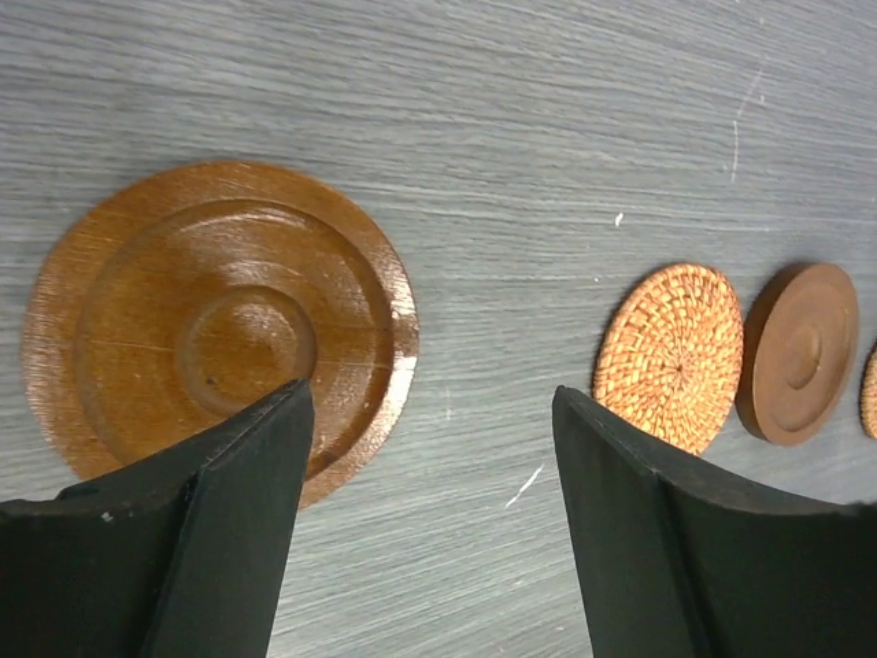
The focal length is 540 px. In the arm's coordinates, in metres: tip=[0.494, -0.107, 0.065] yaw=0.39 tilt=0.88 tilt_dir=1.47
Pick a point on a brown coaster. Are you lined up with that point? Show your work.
Brown coaster: at (221, 281)
Spot straight below the gripper: (381, 369)
Gap right in the image ~ -0.048 m
Gap up in the image ~ 0.030 m
Image right, in the arm's axes = (cos(yaw), sin(yaw)) = (cos(0.39), sin(0.39)) = (0.925, 0.380)
Image up, in the arm's axes = (-sin(yaw), cos(yaw)) = (-0.380, 0.925)
Move = gap right * image right + gap up * image up = -0.048 * (0.925, 0.380) + 0.030 * (-0.380, 0.925) = (-0.056, 0.010) m
Goal = tip + move = (0.494, -0.107) + (-0.056, 0.010) = (0.438, -0.097) m
Length of the move = sqrt((-0.056)**2 + 0.010**2) = 0.057 m
Lined up (within 0.02 m)? 0.057 >= 0.02, so no
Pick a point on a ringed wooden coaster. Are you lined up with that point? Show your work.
Ringed wooden coaster: at (802, 322)
Spot straight below the gripper: (381, 369)
Gap right in the image ~ 0.263 m
Gap up in the image ~ 0.003 m
Image right, in the arm's axes = (cos(yaw), sin(yaw)) = (cos(0.39), sin(0.39)) = (0.925, 0.380)
Image up, in the arm's axes = (-sin(yaw), cos(yaw)) = (-0.380, 0.925)
Move = gap right * image right + gap up * image up = 0.263 * (0.925, 0.380) + 0.003 * (-0.380, 0.925) = (0.242, 0.103) m
Goal = tip + move = (0.494, -0.107) + (0.242, 0.103) = (0.736, -0.004) m
Length of the move = sqrt(0.242**2 + 0.103**2) = 0.263 m
Lined up (within 0.02 m)? 0.263 >= 0.02, so no
